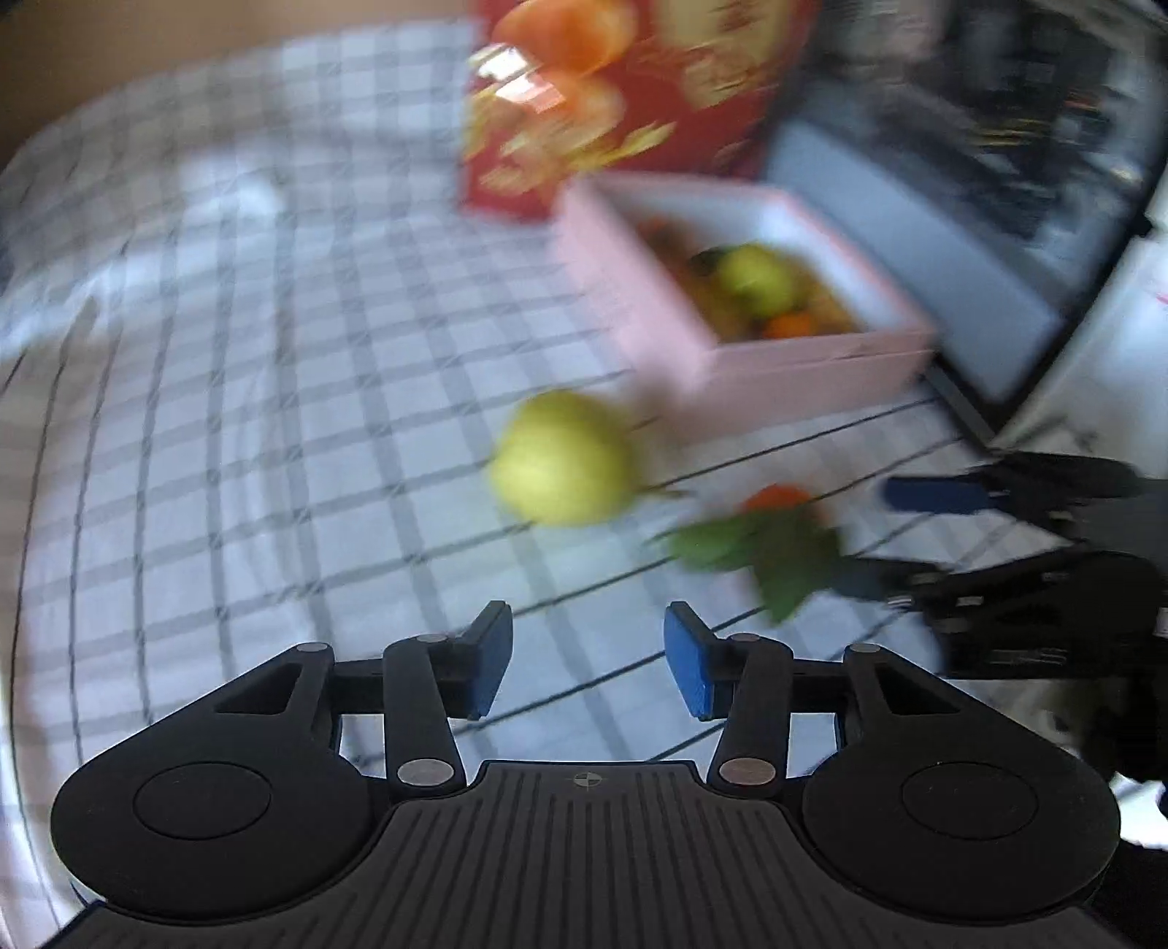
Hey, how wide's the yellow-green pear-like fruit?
6.4 cm.

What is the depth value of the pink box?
27.2 cm.

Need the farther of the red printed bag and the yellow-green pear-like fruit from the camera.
The red printed bag.

